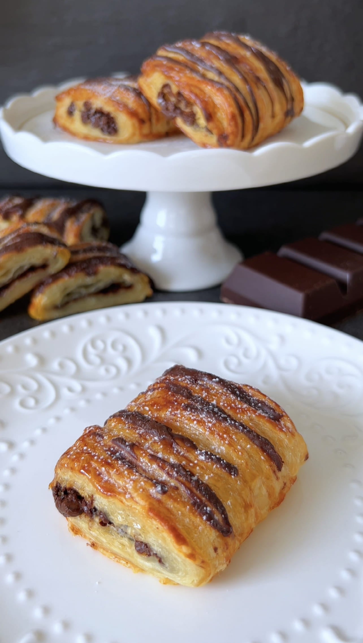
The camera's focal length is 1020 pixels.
Check whether the chocolate filled pastry near column 179, row 475 measures more than 2 inches from side to side. Yes or no?

yes

